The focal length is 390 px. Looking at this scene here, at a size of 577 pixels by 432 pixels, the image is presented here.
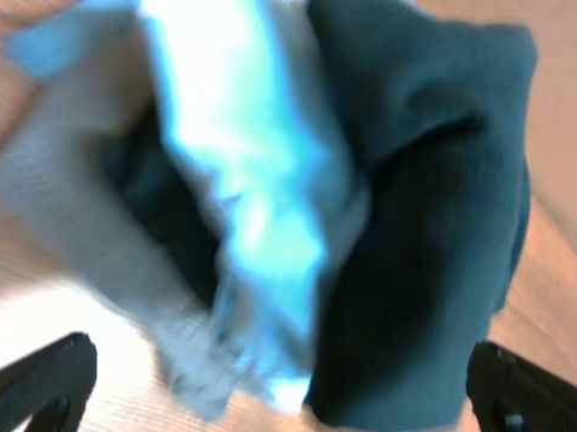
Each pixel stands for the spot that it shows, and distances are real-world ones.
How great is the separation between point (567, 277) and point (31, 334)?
74.2 cm

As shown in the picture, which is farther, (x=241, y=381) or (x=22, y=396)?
(x=241, y=381)

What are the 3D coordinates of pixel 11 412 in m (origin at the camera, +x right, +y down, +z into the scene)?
(-0.048, 0.034, 0.066)

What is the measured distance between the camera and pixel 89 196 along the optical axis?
0.623ft

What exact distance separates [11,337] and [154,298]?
98mm

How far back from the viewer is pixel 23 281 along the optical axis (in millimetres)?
229

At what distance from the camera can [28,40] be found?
0.215m

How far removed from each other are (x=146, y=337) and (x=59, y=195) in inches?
4.89

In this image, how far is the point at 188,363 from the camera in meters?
0.249

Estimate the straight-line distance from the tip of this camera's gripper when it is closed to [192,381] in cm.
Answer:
19.7

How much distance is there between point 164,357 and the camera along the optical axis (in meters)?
0.275

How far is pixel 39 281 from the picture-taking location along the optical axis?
0.233 meters

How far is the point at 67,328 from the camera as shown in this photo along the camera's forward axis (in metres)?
0.242

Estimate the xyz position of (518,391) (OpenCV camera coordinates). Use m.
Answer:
(0.045, 0.034, 0.076)

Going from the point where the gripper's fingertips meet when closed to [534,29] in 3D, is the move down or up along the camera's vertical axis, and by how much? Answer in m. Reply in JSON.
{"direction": "up", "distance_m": 0.204}

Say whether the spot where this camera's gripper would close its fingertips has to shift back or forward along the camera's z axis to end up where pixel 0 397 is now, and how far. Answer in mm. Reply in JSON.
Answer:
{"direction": "back", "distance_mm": 31}

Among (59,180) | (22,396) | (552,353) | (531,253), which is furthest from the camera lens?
(552,353)

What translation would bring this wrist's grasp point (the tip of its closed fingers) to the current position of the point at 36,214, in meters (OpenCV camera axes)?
(-0.123, -0.035, 0.095)

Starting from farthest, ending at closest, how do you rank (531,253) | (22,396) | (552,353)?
(552,353) → (531,253) → (22,396)

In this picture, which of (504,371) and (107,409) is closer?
(504,371)

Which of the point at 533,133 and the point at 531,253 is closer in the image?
the point at 533,133

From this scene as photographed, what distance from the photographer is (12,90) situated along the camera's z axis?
0.731 ft

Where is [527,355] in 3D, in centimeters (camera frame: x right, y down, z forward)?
(35.3, 20.7, 57.5)

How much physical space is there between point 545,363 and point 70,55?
732 millimetres

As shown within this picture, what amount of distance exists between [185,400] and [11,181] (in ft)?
0.592

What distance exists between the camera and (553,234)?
1.994 ft

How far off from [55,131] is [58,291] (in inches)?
4.10
